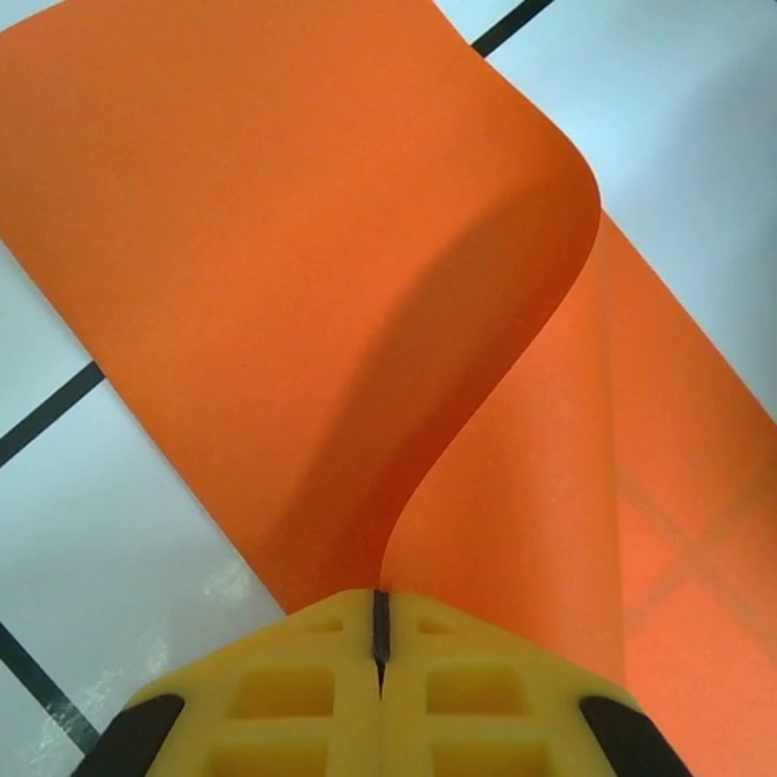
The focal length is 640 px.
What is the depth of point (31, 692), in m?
0.108
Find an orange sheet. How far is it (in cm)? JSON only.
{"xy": [345, 271], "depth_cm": 12.1}
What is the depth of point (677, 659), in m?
0.118
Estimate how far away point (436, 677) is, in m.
0.068
